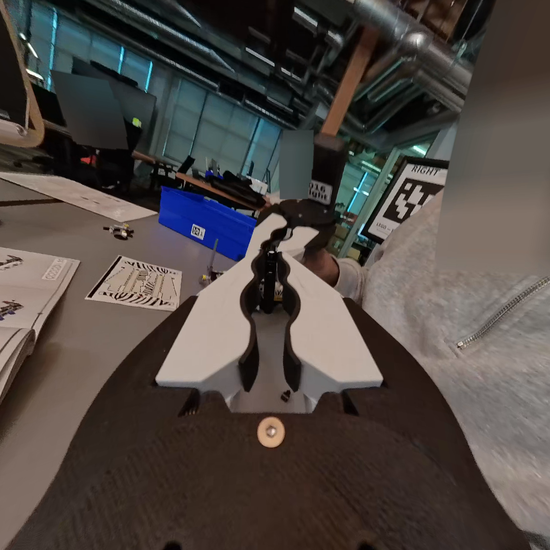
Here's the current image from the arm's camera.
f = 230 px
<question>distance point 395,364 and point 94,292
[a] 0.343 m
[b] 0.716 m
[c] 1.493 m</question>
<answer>a</answer>
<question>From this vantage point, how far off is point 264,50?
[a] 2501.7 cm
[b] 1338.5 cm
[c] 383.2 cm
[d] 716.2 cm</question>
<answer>c</answer>
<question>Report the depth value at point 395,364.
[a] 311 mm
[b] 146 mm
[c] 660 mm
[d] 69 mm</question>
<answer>d</answer>
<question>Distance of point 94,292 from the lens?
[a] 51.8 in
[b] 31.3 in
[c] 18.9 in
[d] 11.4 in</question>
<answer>d</answer>
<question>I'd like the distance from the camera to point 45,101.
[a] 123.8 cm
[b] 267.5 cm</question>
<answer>b</answer>
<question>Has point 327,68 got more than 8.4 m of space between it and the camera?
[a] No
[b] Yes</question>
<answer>a</answer>
